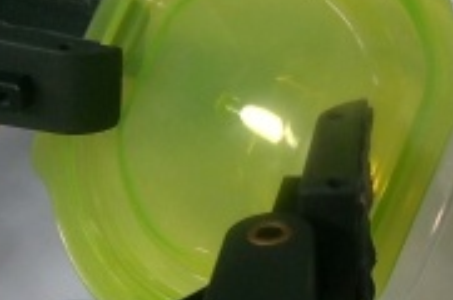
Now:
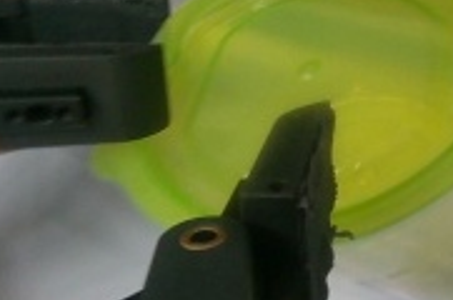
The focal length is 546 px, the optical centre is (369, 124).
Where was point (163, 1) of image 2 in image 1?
moved
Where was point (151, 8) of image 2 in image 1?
moved
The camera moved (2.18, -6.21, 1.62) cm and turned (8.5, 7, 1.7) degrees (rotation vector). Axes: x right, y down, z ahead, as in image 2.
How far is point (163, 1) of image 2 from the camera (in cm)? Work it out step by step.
In image 1: it moved, so can't triangulate
Depth ~ 16.9 cm
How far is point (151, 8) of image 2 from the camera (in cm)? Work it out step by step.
In image 1: it moved, so can't triangulate
Depth ~ 16.8 cm
